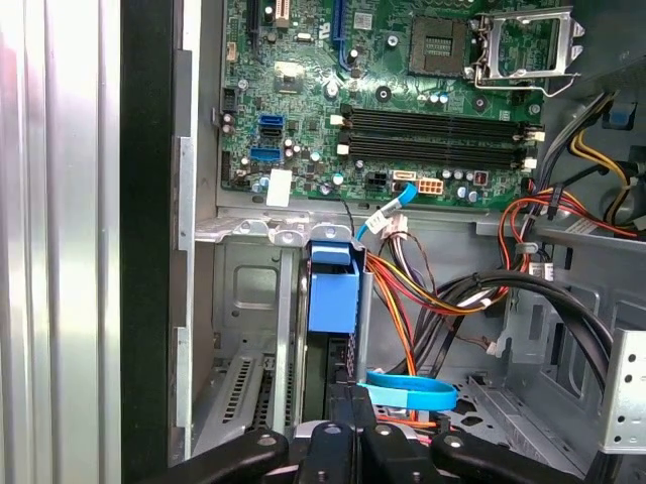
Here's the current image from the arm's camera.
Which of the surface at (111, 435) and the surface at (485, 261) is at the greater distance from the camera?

the surface at (485, 261)

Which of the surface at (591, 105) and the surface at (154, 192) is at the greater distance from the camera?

the surface at (591, 105)

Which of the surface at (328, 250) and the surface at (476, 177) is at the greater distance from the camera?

the surface at (476, 177)

